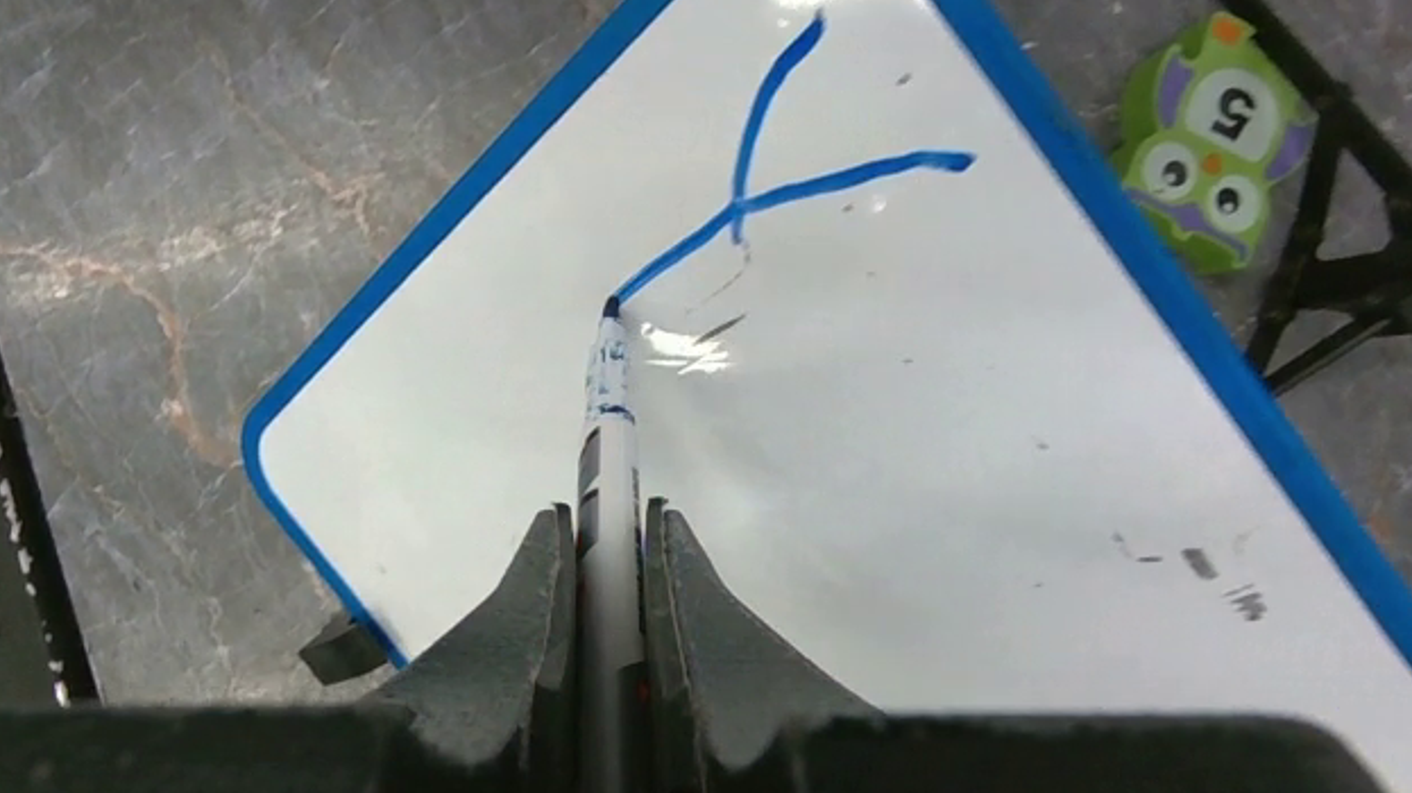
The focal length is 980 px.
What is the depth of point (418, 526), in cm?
24.4
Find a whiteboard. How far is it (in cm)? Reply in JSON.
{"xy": [975, 456], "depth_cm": 16.7}
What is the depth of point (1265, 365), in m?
0.29
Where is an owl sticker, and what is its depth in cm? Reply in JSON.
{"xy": [1215, 123], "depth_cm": 29.6}
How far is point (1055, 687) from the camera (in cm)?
18.0
